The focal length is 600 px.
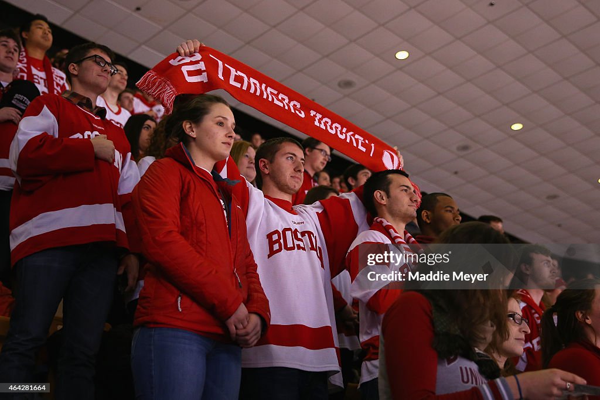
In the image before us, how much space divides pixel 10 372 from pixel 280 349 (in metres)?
0.87

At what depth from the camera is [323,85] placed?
766 centimetres

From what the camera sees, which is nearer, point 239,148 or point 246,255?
point 246,255

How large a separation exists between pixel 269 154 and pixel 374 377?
3.74ft

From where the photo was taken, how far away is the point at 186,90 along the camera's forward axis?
107 inches

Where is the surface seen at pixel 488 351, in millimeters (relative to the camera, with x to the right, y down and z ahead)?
(500, 402, 1603)

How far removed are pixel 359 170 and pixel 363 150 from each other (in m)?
1.16

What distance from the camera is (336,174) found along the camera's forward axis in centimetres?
1003

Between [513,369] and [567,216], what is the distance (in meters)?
10.3

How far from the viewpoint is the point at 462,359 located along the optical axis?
1.50 metres

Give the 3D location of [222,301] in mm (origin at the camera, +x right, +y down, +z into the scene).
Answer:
(-227, 298, 1762)

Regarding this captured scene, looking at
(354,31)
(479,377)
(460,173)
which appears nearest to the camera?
(479,377)

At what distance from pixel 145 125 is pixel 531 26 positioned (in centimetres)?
471

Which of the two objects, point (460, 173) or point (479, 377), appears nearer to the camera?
point (479, 377)

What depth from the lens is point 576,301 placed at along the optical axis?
2465mm

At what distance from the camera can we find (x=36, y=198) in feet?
7.30

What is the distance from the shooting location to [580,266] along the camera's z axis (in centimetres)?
373

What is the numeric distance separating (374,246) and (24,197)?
4.56 feet

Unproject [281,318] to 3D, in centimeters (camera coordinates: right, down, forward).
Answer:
(-7, 43, 220)

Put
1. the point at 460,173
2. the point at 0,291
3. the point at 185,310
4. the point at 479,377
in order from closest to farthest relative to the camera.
the point at 479,377 < the point at 185,310 < the point at 0,291 < the point at 460,173

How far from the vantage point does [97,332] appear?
6.89 ft

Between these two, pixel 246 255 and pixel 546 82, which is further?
pixel 546 82

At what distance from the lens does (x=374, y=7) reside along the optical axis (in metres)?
6.20
